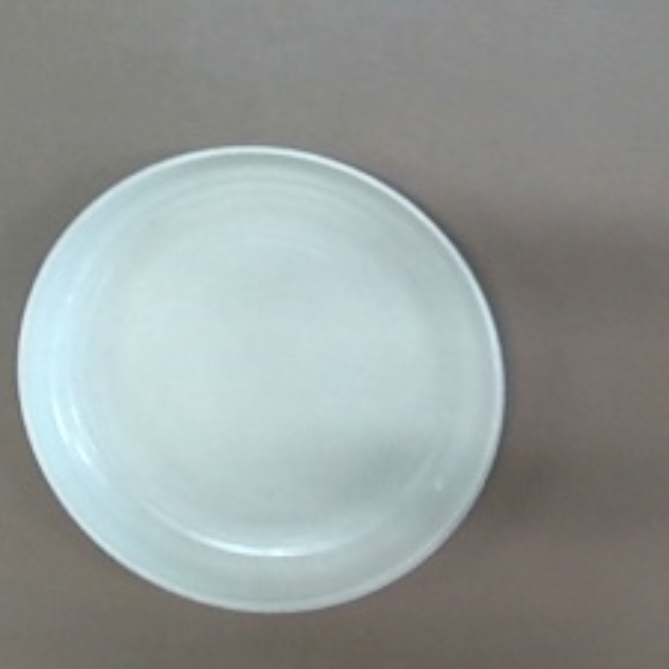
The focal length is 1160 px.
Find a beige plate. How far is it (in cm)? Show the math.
Pixel: (263, 379)
Endpoints: (19, 380), (503, 380)
Span in the image = 503 − 19 = 484 px
Physical span ≈ 19.9 cm
Depth = focal length × physical span / span in the image = 1160 × 19.9 / 484 = 47.7 cm
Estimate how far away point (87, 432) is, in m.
0.492
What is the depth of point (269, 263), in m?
0.478
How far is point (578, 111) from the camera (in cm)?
46.4
